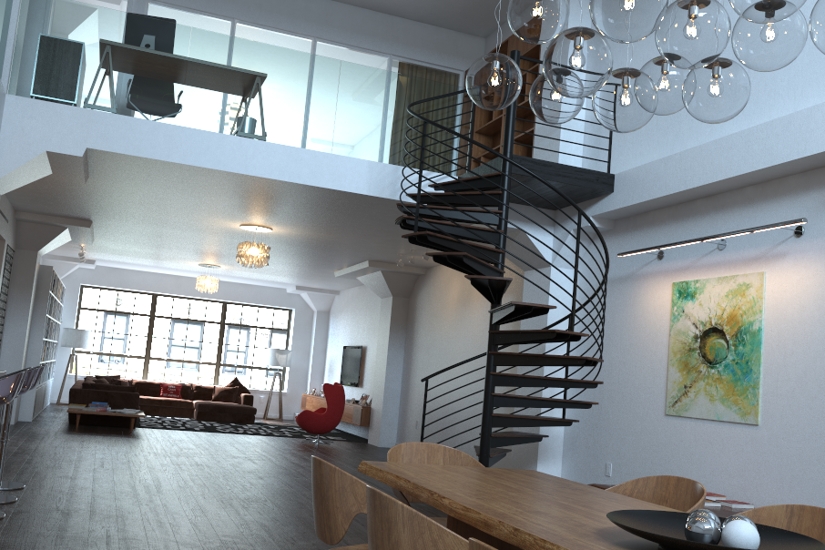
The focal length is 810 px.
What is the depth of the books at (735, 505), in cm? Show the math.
Edges: (720, 502), (753, 507)
Actual size ≈ 24.7 cm
Size in the image = sqrt((753 - 720)^2 + (507 - 502)^2) = 33 px
Distance from the camera = focal length * actual size / size in the image = 810 * 24.7 / 33 = 606.3 cm
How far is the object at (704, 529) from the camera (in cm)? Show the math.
Edges: (684, 530), (720, 530)
Actual size ≈ 10.6 cm
Size in the image = 720 - 684 = 36 px
Distance from the camera = focal length * actual size / size in the image = 810 * 10.6 / 36 = 238.5 cm
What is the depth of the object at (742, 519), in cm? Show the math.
Edges: (721, 527), (755, 523)
Actual size ≈ 9.9 cm
Size in the image = sqrt((755 - 721)^2 + (527 - 523)^2) = 34 px
Distance from the camera = focal length * actual size / size in the image = 810 * 9.9 / 34 = 235.9 cm
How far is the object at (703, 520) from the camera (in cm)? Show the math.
Edges: (685, 523), (720, 523)
Actual size ≈ 10.6 cm
Size in the image = 720 - 685 = 35 px
Distance from the camera = focal length * actual size / size in the image = 810 * 10.6 / 35 = 245.3 cm
